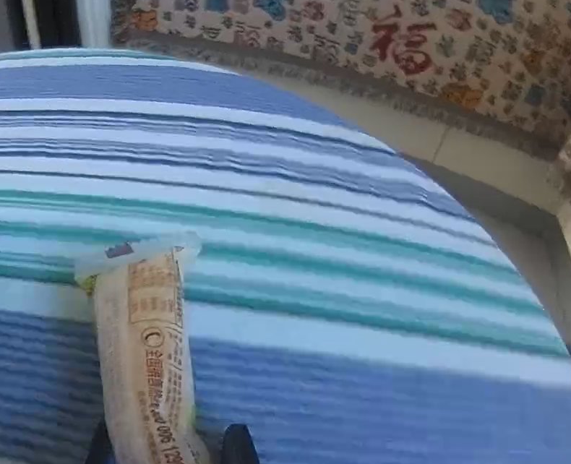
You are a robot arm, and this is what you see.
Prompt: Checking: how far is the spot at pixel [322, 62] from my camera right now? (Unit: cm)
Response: roughly 83.2 centimetres

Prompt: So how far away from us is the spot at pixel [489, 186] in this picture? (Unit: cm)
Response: roughly 95.4 centimetres

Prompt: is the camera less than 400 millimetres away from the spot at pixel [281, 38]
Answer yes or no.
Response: no

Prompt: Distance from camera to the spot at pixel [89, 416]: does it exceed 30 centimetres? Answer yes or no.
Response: no

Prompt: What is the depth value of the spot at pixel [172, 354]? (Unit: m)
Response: roughly 0.118 metres

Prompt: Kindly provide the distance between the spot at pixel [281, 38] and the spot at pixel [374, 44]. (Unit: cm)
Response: roughly 17.1 centimetres

